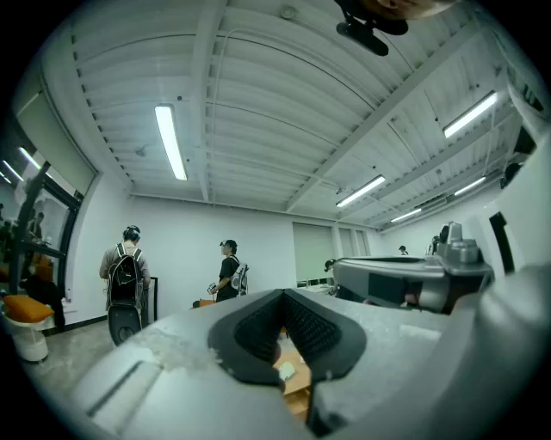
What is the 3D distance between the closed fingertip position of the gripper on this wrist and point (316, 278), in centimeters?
357.4

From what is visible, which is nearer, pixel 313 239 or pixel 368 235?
pixel 313 239

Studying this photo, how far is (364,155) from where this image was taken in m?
1.723

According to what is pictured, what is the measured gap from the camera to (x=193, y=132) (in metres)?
1.183

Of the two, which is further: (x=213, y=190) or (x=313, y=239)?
(x=313, y=239)

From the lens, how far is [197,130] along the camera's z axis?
45.47 inches

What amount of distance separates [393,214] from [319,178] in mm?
3267

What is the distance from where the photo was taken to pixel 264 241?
2.951 m

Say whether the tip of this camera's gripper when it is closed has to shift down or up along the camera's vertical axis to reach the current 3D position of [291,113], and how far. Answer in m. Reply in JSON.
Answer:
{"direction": "up", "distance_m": 1.325}

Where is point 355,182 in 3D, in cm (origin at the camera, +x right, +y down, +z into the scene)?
(158.3, -85.5, 238.8)

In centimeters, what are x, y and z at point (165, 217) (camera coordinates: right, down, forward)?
(-236.0, -12.8, 223.0)

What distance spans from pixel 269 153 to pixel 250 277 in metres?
2.334

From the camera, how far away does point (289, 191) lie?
271.8 cm

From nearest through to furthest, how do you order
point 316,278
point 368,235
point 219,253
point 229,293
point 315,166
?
1. point 229,293
2. point 315,166
3. point 219,253
4. point 316,278
5. point 368,235

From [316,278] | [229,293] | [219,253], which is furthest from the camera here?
[316,278]

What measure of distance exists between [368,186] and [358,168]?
377 millimetres

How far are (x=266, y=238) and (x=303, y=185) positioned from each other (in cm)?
144.2

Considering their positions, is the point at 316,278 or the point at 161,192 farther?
the point at 316,278

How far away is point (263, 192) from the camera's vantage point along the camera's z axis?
2.748 metres

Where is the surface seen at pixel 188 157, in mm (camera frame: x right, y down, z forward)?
(-1417, -1047, 1676)

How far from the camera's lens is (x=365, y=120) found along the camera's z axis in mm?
1187

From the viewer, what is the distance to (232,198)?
109.84 inches

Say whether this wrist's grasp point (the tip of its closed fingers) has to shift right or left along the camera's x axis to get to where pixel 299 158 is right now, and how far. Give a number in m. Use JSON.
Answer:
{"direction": "right", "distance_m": 0.318}

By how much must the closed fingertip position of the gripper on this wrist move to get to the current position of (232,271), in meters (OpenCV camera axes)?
(-0.653, 0.621, 1.625)

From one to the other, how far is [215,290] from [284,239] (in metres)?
1.943

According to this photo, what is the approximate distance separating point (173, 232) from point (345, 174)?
3.564 meters

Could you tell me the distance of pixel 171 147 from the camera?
108.8 cm
